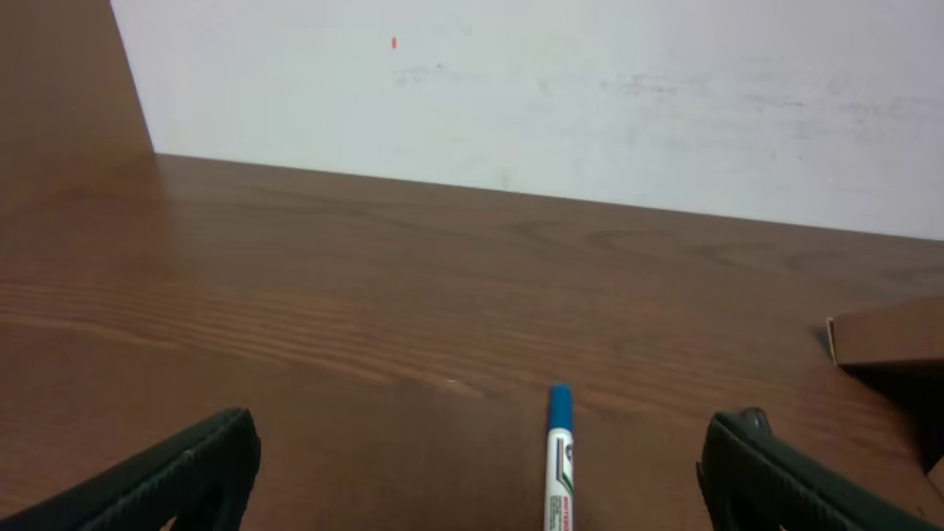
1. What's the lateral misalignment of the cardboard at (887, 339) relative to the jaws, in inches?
right by 11.0 in
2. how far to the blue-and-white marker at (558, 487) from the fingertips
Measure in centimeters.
18.1 cm
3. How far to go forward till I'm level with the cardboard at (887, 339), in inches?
7.8 in
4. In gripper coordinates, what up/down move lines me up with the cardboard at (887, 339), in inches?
down by 4.5 in
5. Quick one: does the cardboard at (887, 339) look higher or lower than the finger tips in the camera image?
higher
